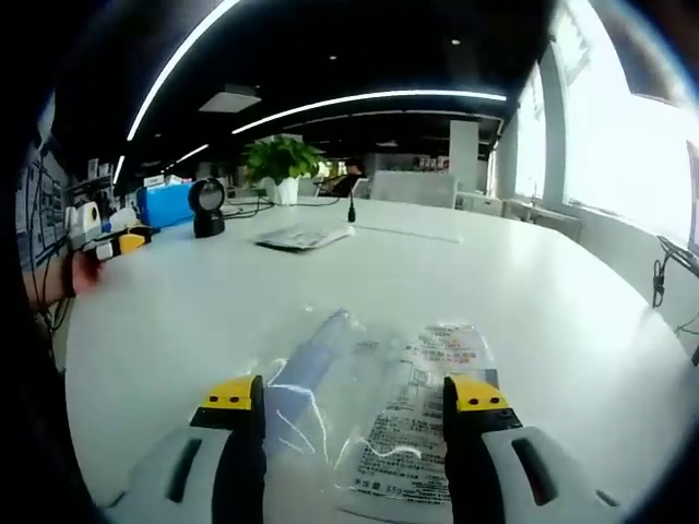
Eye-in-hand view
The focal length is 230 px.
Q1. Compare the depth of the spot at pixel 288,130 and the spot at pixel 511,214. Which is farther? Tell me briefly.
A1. The spot at pixel 288,130 sits farther back.

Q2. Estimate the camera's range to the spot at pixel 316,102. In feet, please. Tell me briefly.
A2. Roughly 11.5 feet.

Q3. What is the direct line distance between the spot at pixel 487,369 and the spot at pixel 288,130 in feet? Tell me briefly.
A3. Estimated: 20.9 feet.

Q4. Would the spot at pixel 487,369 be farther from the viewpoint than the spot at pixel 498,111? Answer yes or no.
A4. No

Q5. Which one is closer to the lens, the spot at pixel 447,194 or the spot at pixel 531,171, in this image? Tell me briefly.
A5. Going with the spot at pixel 447,194.

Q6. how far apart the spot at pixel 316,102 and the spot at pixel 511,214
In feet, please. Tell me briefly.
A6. About 12.7 feet apart.

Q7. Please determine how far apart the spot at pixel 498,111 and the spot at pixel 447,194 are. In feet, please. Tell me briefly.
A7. ~14.5 feet

